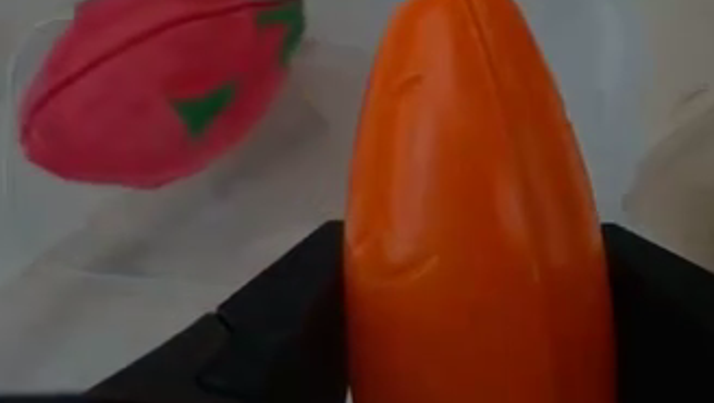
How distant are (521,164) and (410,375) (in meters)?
0.03

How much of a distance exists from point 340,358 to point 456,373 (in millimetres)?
17

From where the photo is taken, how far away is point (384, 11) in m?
0.20

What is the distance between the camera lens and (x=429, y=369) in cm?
8.3

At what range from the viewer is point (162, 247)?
0.713 feet

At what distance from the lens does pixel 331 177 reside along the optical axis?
0.21 metres

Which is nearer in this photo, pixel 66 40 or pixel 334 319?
pixel 334 319

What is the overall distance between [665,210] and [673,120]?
1.10 inches

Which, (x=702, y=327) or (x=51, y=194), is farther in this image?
(x=51, y=194)

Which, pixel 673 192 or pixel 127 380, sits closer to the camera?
pixel 127 380

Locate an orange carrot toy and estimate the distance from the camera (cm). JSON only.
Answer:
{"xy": [469, 177], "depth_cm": 8.0}

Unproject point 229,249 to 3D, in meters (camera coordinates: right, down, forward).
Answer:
(-0.038, 0.014, 0.217)

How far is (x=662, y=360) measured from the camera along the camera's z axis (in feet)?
0.26

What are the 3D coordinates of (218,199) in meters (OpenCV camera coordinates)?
(-0.041, -0.001, 0.214)

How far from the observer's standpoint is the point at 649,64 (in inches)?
8.10

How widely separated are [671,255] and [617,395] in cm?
2.0

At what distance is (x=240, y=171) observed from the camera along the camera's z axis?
0.21 metres

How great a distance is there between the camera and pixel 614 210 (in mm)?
214
